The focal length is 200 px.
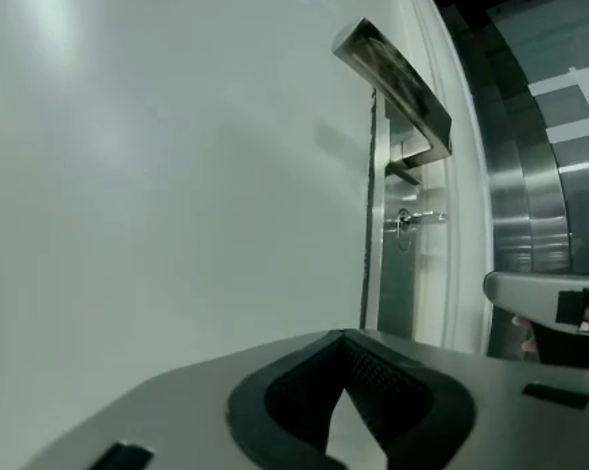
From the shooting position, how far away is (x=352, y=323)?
0.464ft

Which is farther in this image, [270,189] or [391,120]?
[391,120]

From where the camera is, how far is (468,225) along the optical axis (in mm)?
180

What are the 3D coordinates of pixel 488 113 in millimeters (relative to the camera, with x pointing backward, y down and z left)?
(-320, -320, -475)

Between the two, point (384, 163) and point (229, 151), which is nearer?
point (229, 151)

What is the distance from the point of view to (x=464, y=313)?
165 mm

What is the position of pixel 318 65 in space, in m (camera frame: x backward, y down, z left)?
(-0.146, -0.148, -0.014)

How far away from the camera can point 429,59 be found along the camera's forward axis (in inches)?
8.21

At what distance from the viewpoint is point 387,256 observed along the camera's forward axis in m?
0.149

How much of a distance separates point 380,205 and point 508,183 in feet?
1.370

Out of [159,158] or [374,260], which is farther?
[374,260]

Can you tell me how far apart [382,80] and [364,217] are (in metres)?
0.099

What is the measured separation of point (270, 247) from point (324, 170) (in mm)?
67

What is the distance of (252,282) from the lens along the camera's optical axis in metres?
0.114

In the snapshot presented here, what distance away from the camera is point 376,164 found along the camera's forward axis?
6.28 inches

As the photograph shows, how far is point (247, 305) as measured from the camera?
112mm

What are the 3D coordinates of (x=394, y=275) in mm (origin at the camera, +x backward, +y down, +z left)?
(-151, 34, -80)

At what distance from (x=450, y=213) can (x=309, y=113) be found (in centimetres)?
17.4

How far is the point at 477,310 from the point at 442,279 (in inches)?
3.28

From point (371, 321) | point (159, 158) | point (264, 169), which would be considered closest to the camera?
point (159, 158)

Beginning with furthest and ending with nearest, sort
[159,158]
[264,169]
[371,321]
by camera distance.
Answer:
[371,321]
[264,169]
[159,158]

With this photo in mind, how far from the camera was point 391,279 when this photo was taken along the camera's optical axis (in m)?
0.150

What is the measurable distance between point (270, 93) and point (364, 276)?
15.1 centimetres
